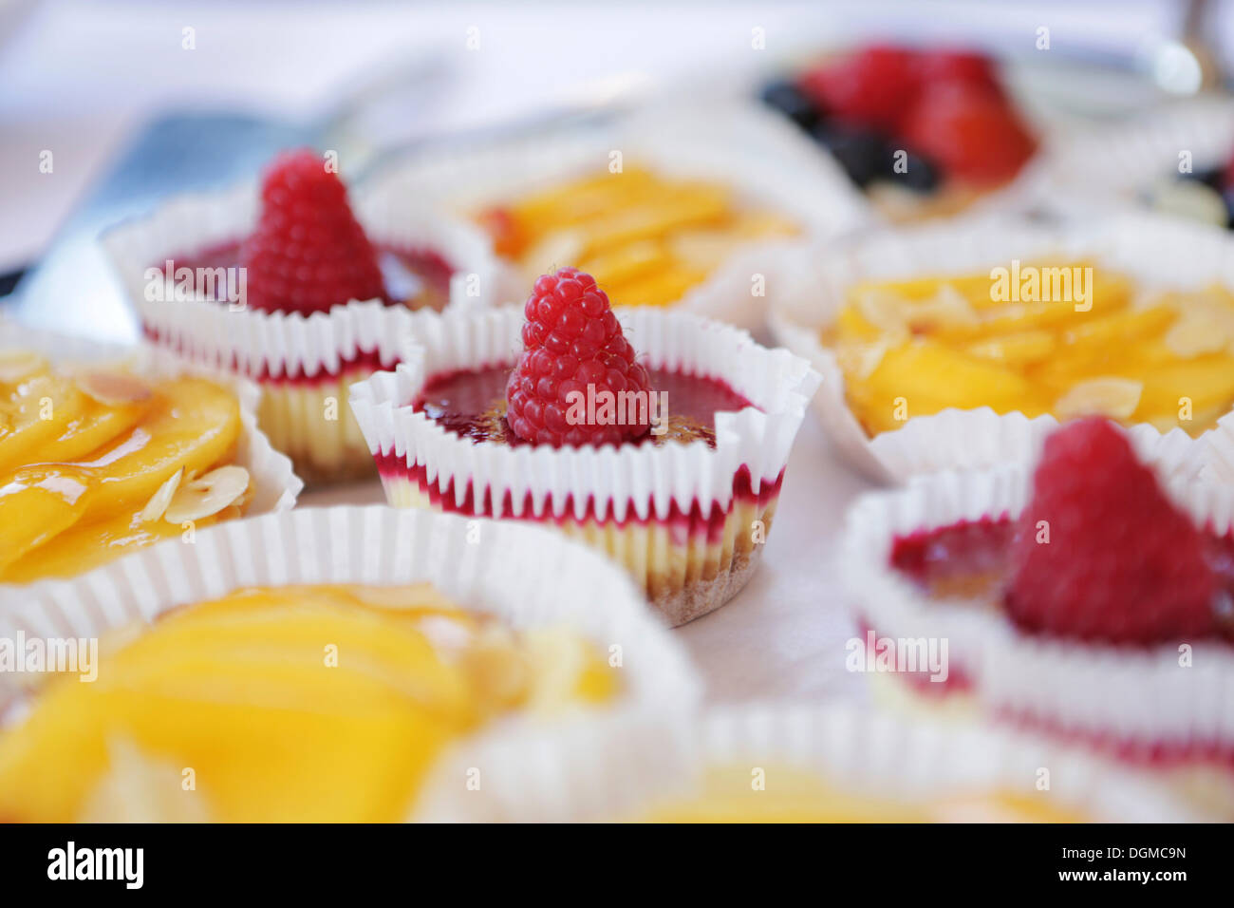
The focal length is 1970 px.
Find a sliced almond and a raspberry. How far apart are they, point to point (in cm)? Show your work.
Sliced almond: pixel (208, 494), depth ≈ 26.6 cm
Raspberry: pixel (1107, 549), depth ≈ 21.8 cm
Offset in the image plane ≈ 11.0 cm
Depth offset = 26.6 - 21.8 = 4.8 cm
Total distance = sqrt(offset in the image plane^2 + depth offset^2) = sqrt(11.0^2 + 4.8^2) = 12.0 cm
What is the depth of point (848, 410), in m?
0.297
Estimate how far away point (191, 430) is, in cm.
27.6
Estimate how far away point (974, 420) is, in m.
0.278
